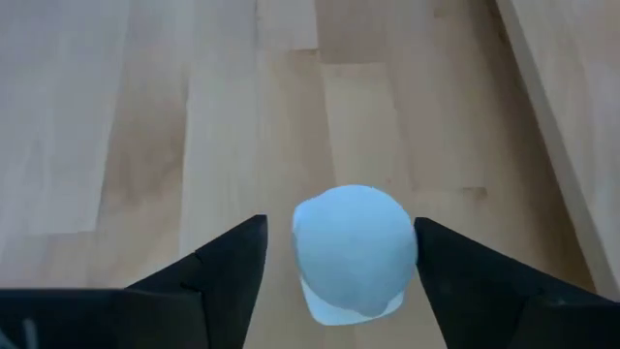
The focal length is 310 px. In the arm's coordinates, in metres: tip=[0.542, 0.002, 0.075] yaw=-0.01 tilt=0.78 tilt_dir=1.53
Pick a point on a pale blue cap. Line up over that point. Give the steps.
Pale blue cap: pixel (354, 249)
Spot straight below the gripper: (341, 232)
Error right in the image: about 0.003 m
Error up in the image: about -0.008 m
Image right, in the arm's axes = (cos(yaw), sin(yaw)) = (cos(-0.01), sin(-0.01)) = (1.000, -0.010)
Image up, in the arm's axes = (-sin(yaw), cos(yaw)) = (0.010, 1.000)
Move = error right * image right + error up * image up = 0.003 * (1.000, -0.010) + (-0.008) * (0.010, 1.000) = (0.003, -0.008) m
Goal = tip + move = (0.542, 0.002) + (0.003, -0.008) = (0.545, -0.006) m
Length of the move = sqrt(0.003^2 + (-0.008)^2) = 0.009 m
Lined up already (within 0.02 m)? 0.009 < 0.02, so yes
